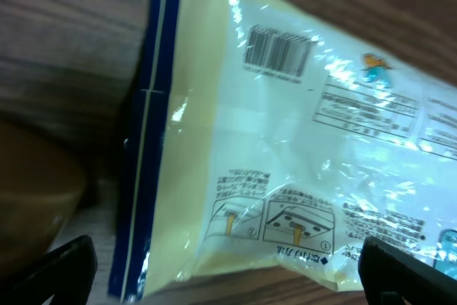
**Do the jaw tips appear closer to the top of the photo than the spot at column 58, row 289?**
Yes.

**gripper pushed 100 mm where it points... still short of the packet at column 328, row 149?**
no

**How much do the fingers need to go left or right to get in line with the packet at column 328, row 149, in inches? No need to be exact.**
Roughly 2 in to the right.

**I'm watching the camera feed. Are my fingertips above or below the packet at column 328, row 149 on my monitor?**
The fingertips appear below the packet at column 328, row 149 in the frame.

